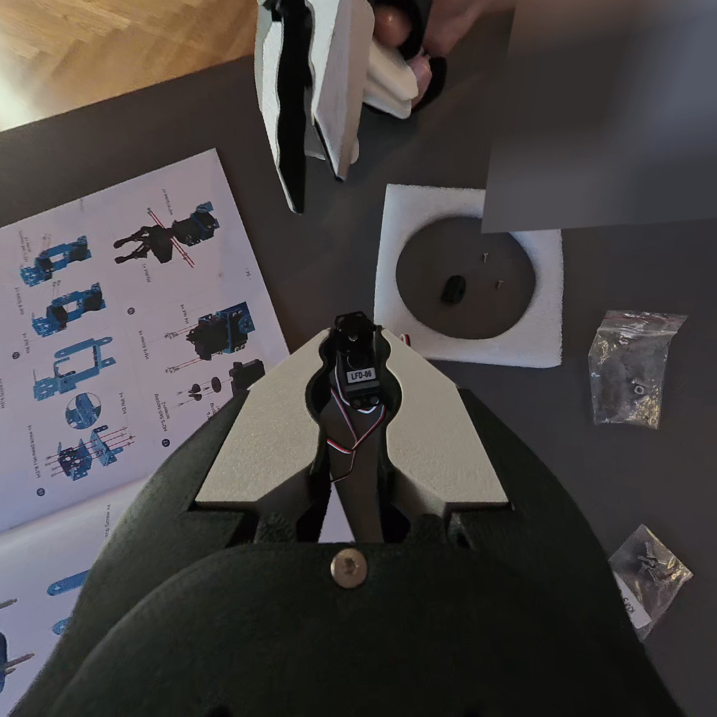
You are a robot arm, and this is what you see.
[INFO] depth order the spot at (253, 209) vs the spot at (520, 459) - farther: the spot at (253, 209)
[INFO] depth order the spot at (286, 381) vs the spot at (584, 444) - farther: the spot at (584, 444)
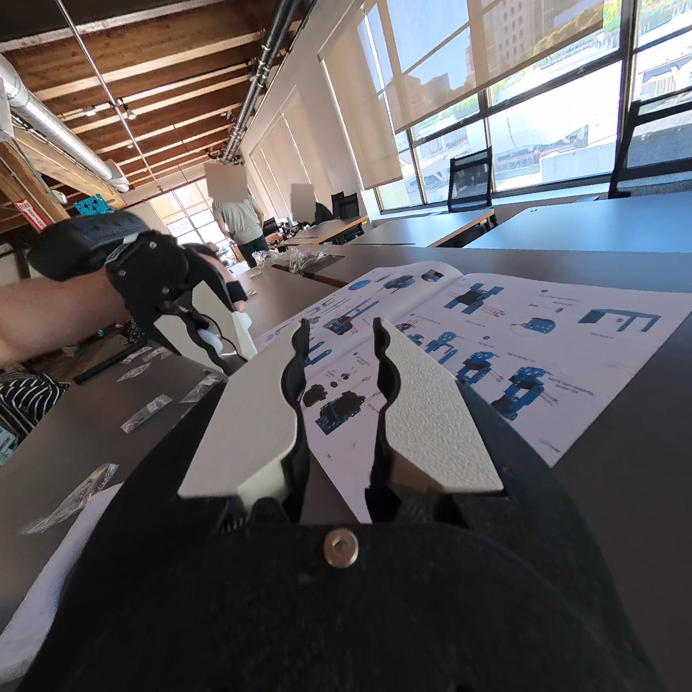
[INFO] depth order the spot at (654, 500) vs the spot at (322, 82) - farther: the spot at (322, 82)
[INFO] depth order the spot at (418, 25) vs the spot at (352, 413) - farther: the spot at (418, 25)
